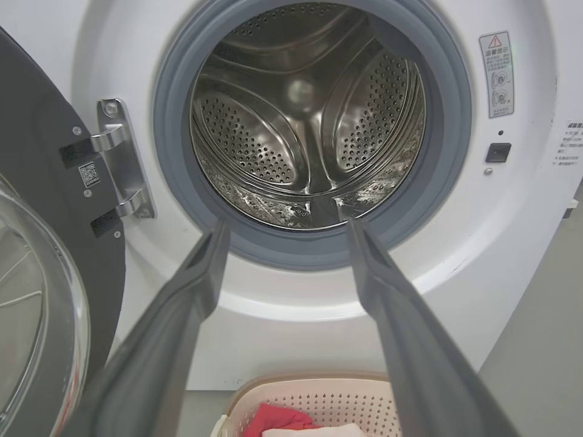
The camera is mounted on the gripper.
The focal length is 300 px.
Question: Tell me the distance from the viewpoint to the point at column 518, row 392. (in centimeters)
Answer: 56.3 centimeters

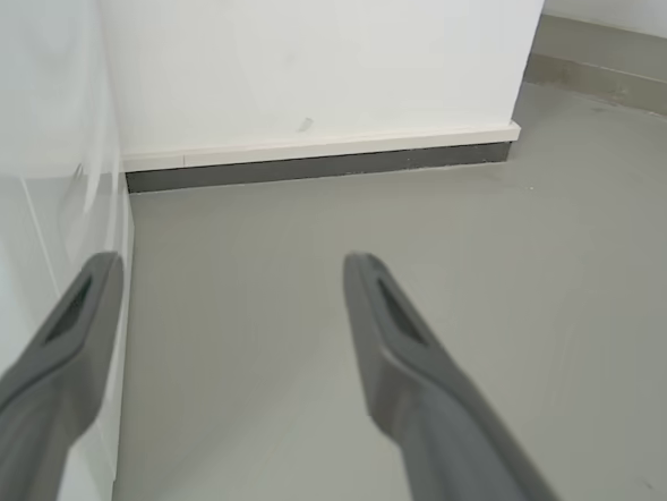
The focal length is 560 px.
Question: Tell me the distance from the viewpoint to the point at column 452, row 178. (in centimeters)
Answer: 103.1 centimeters

